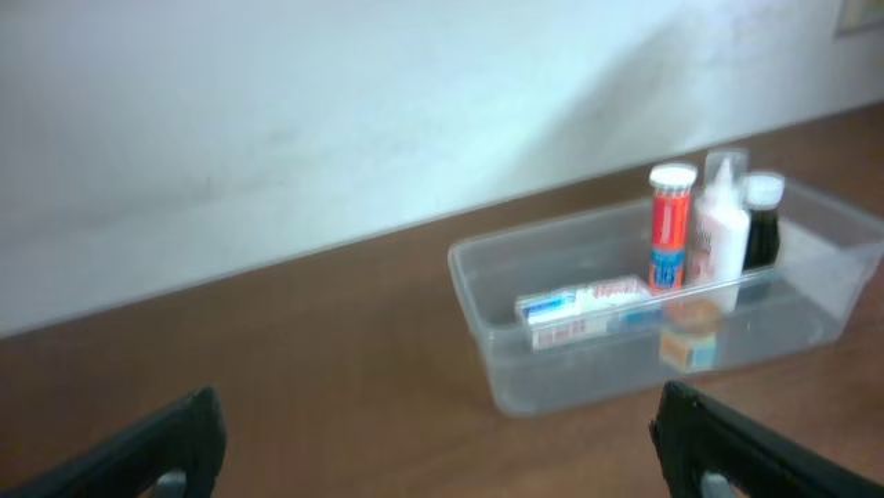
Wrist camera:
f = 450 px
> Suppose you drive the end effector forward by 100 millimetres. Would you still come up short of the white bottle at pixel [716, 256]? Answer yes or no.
yes
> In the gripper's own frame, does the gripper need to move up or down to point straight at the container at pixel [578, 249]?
down
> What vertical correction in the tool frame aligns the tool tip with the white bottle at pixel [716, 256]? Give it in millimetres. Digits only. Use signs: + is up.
-103
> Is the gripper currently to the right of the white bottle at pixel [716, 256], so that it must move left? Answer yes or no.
no
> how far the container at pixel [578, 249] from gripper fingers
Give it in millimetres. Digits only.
355
